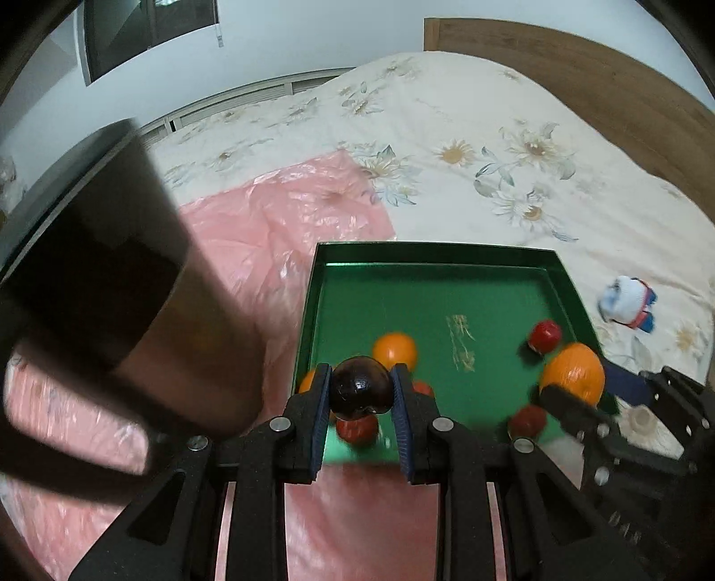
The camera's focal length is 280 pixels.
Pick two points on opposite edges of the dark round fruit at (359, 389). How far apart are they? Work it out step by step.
Real span ≈ 2.5 cm
Endpoints: (352, 357), (365, 415)
Apparent span = √((365 - 352)² + (415 - 357)²) = 59 px
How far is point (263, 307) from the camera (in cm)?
26.5
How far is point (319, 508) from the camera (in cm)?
15.6
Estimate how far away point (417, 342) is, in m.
0.248
